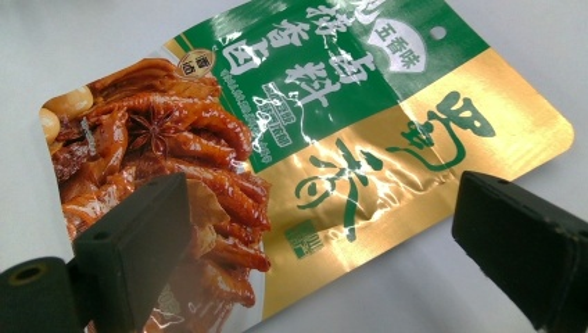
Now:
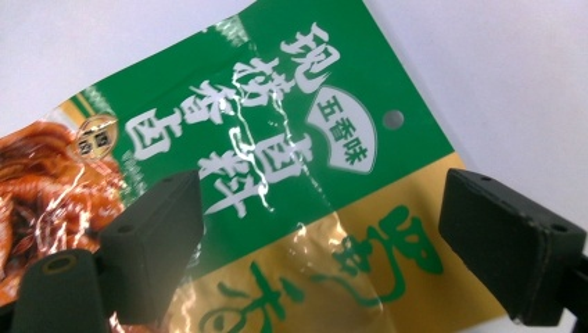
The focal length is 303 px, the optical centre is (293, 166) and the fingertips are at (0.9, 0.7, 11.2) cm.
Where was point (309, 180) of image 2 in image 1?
[375, 81]
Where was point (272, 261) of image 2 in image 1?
[353, 138]
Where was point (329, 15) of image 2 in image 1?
out of view
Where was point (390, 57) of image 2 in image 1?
out of view
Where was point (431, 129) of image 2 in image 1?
[469, 35]
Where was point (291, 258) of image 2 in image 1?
[369, 136]
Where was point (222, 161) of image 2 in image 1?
[305, 70]
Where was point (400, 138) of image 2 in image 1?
[444, 44]
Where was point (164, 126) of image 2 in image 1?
[254, 50]
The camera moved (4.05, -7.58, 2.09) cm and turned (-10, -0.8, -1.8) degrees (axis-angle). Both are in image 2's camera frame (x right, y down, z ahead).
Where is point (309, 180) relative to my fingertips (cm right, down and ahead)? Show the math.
Same point in image 1: (375, 81)
Lens distortion: small
Without the rotation = (375, 81) rotated by (10, 0.8, 1.8) degrees = (389, 23)
Parallax in y = 23 - 180 = -157 px
Pixels from centre = 23 - 166 = -143 px
Depth = (focal length * move down - pixels from centre * move ahead) / parallax = (303 * (-7.58) - (-143) * 2.09) / (-157) = (-2296.74 - (-298.87)) / (-157) = -1997.87 / (-157) = 12.7 cm
Right of the camera = (x - centre x) * depth / focal length = (309 - 293) * 12.7 / 303 = 0.7 cm
Down from the camera = (y - centre y) * depth / focal length = (180 - 166) * 12.7 / 303 = 0.6 cm
Offset = (right, down, depth) - fingertips = (0.7, 0.6, 12.7) - (0.9, 0.7, 11.2) = (-0.2, -0.1, 1.5) cm
Between the fingers? maybe
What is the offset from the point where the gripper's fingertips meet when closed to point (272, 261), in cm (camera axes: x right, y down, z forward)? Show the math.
Same point in image 1: (353, 138)
Lens distortion: small
Without the rotation = (353, 138) rotated by (10, 0.8, 1.8) degrees = (361, 85)
Parallax in y = 85 - 261 = -176 px
Pixels from centre = 85 - 166 = -81 px
Depth = (focal length * move down - pixels from centre * move ahead) / parallax = (303 * (-7.58) - (-81) * 2.09) / (-176) = (-2296.74 - (-169.29)) / (-176) = -2127.45 / (-176) = 12.1 cm
Right of the camera = (x - centre x) * depth / focal length = (272 - 293) * 12.1 / 303 = -0.8 cm
Down from the camera = (y - centre y) * depth / focal length = (261 - 166) * 12.1 / 303 = 3.8 cm
Offset = (right, down, depth) - fingertips = (-0.8, 3.8, 12.1) - (0.9, 0.7, 11.2) = (-1.7, 3.1, 0.9) cm
Between the fingers? no
